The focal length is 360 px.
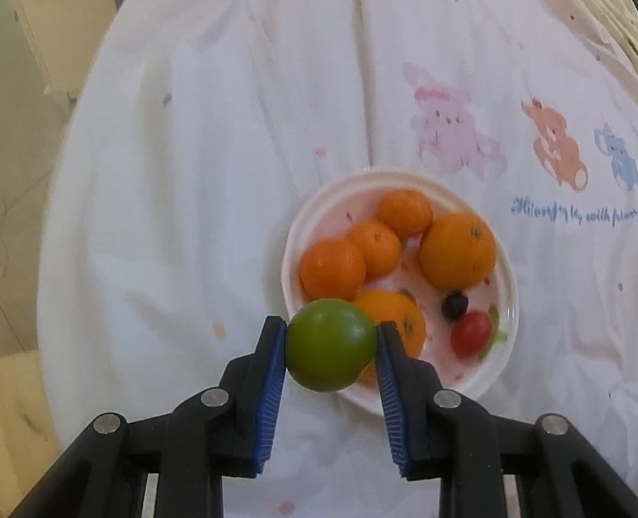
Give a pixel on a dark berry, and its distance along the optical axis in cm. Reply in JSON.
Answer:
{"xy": [455, 305], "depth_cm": 26.9}

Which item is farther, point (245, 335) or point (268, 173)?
point (268, 173)

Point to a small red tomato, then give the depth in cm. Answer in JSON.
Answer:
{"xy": [472, 335], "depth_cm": 25.3}

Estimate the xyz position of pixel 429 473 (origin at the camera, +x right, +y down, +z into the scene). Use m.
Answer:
(0.024, 0.048, 0.067)

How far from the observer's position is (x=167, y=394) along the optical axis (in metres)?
0.198

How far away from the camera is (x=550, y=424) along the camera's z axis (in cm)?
6.4

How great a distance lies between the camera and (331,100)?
1.069ft

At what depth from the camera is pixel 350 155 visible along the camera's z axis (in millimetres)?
311

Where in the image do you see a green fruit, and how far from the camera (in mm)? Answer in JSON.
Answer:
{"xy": [330, 347], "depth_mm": 111}

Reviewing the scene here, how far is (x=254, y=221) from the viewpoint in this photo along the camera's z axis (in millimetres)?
263

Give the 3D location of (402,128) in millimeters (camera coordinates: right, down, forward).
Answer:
(82, -128, 335)

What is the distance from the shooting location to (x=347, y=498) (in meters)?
0.207

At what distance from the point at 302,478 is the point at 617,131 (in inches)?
26.39

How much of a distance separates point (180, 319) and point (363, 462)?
0.155 m

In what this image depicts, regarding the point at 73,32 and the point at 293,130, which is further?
the point at 73,32

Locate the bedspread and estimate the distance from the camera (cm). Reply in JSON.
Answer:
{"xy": [327, 67], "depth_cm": 33.8}

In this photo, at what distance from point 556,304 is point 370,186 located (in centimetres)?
21.5

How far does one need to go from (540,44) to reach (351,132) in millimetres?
471

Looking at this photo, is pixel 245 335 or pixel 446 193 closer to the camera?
pixel 245 335

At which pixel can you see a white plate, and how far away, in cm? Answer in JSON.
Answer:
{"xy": [504, 285], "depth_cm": 28.6}

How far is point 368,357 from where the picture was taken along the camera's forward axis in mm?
114

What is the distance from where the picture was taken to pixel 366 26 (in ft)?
1.206
